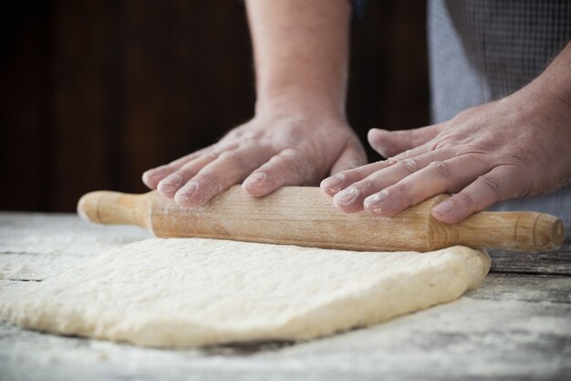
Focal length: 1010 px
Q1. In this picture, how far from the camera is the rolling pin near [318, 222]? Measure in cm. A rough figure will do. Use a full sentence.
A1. The camera is separated from the rolling pin near [318, 222] by 78 centimetres.

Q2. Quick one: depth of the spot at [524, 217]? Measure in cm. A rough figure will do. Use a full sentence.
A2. The z-distance from the camera to the spot at [524, 217] is 73 centimetres.

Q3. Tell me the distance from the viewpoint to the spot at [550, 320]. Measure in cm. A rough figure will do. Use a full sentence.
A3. In this image, the depth of the spot at [550, 320] is roughly 66 centimetres.

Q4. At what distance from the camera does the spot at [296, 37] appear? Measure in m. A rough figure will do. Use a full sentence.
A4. From where the picture was taken, the spot at [296, 37] is about 1.02 metres away.

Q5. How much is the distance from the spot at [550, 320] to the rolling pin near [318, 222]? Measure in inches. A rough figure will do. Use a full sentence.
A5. A straight line from the spot at [550, 320] to the rolling pin near [318, 222] would be 8 inches long.

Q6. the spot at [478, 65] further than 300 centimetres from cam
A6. no

